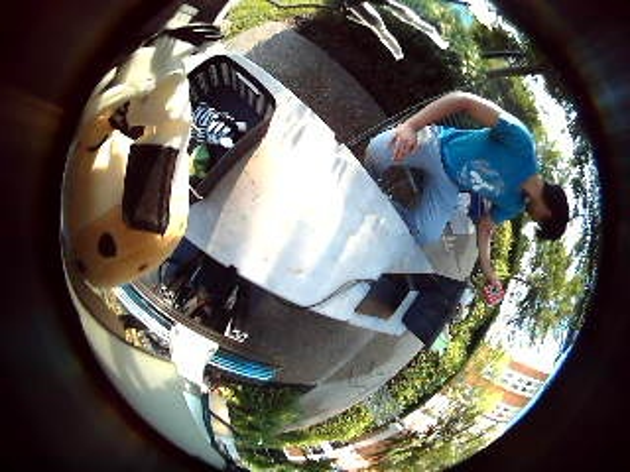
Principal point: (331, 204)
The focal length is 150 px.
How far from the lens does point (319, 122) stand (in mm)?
478

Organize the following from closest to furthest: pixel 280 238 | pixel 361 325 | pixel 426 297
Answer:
pixel 280 238, pixel 361 325, pixel 426 297

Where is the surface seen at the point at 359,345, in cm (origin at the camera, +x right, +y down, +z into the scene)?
(37.1, 161.3, 145.2)

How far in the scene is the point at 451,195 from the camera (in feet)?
2.153

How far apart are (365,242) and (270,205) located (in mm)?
407

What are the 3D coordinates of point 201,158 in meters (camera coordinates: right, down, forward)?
(-0.341, -0.154, 0.299)

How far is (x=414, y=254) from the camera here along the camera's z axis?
0.793 metres

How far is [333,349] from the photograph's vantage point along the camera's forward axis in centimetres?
129.7

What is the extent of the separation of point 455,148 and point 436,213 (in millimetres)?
355

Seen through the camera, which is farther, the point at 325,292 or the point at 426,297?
the point at 426,297

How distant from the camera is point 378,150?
59.4cm

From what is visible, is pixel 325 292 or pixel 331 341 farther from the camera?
pixel 331 341

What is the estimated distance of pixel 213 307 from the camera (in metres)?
0.440

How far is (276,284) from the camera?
49.6 centimetres

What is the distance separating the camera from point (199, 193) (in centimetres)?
28.3

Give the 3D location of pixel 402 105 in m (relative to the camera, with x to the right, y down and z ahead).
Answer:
(0.658, -0.999, 1.047)

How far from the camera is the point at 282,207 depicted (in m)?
0.465

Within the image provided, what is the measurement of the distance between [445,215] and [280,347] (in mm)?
1699

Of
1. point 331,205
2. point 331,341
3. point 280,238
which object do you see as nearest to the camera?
point 280,238

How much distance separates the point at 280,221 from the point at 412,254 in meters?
0.746

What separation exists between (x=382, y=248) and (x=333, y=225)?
11.52 inches

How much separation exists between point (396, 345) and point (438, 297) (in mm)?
2061

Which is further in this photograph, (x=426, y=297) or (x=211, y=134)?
(x=426, y=297)
